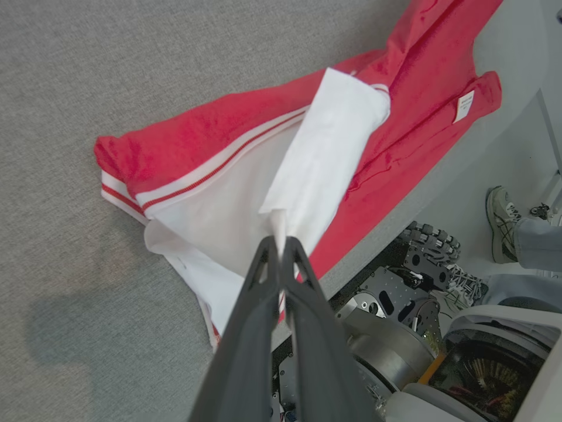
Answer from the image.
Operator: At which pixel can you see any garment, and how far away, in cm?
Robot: (240, 135), 20.6cm
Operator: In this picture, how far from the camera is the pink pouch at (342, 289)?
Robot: can't see any pink pouch
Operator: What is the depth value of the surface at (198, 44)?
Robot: 21.5cm
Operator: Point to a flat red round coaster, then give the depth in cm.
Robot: not in view
